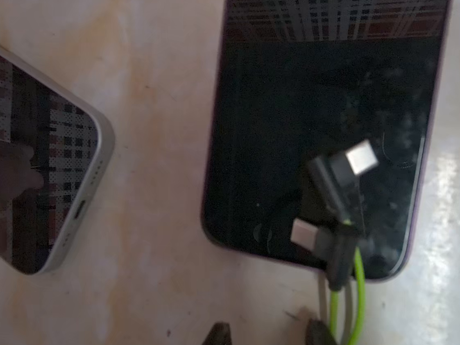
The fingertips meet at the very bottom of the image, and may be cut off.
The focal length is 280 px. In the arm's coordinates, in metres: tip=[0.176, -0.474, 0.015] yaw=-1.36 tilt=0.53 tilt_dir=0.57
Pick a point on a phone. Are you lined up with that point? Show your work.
Phone: at (337, 10)
Spot straight below the gripper: (270, 326)
Offset right in the picture ~ 0.024 m
Offset up in the picture ~ 0.102 m
Picture right, in the arm's axes = (cos(yaw), sin(yaw)) = (cos(-1.36), sin(-1.36)) = (0.209, -0.978)
Picture up, in the arm's axes = (-sin(yaw), cos(yaw)) = (0.978, 0.209)
Move = offset right * picture right + offset up * picture up = 0.024 * (0.209, -0.978) + 0.102 * (0.978, 0.209) = (0.105, -0.002) m
New position = tip + move = (0.176, -0.474) + (0.105, -0.002) = (0.281, -0.476) m
Length of the move = sqrt(0.105**2 + (-0.002)**2) = 0.105 m
Lined up (within 0.02 m)? 0.105 >= 0.02, so no
